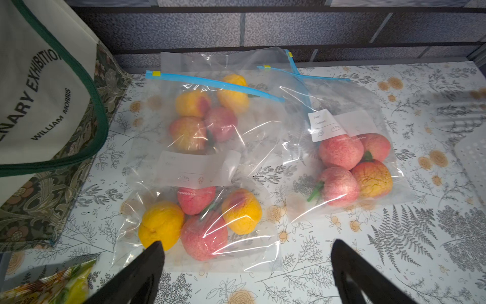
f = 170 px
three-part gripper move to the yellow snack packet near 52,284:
10.9 inches left / 7.2 inches down / 3.0 inches forward
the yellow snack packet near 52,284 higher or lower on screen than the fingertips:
lower
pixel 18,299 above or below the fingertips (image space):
below
